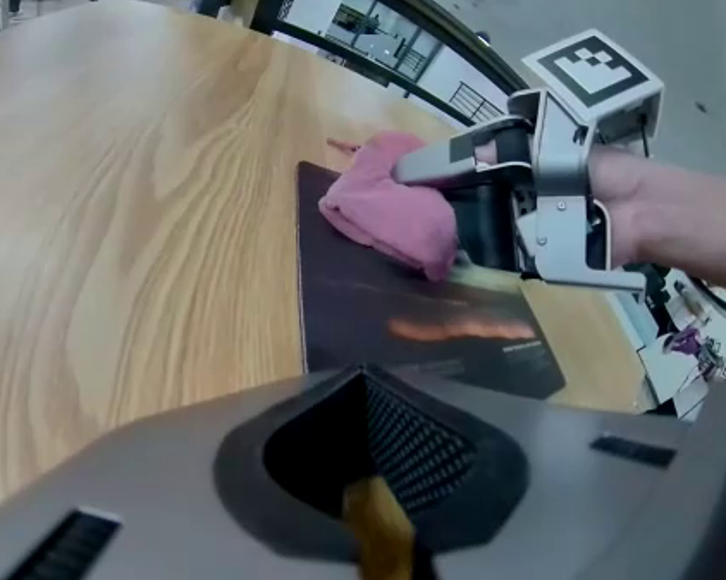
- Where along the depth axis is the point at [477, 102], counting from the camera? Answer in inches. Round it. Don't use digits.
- Two hundred two inches.
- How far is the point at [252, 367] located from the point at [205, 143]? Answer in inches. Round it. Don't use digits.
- Six inches.
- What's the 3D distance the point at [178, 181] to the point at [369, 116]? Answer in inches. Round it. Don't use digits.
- Twelve inches.
